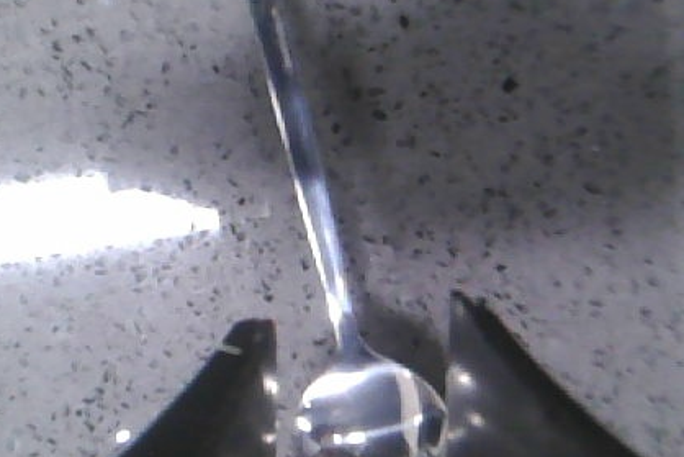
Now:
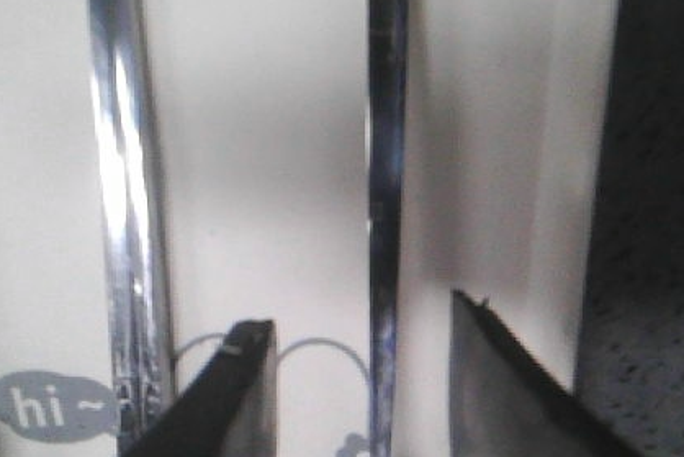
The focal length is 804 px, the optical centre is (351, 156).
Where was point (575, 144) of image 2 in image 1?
out of view
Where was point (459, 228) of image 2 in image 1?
out of view
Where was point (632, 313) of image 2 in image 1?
out of view
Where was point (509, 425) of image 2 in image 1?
on the gripper
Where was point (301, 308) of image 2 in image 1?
out of view
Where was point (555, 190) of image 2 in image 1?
out of view
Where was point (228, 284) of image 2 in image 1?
out of view
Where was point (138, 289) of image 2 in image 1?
out of view
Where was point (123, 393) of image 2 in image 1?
out of view
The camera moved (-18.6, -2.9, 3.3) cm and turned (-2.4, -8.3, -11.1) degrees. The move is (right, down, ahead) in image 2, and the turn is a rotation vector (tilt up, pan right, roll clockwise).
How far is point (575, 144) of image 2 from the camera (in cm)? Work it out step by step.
Match in image 1: out of view, so can't triangulate
Estimated depth ≈ 15.7 cm
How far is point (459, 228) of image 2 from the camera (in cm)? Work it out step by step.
Match in image 1: out of view, so can't triangulate
Estimated depth ≈ 16.4 cm
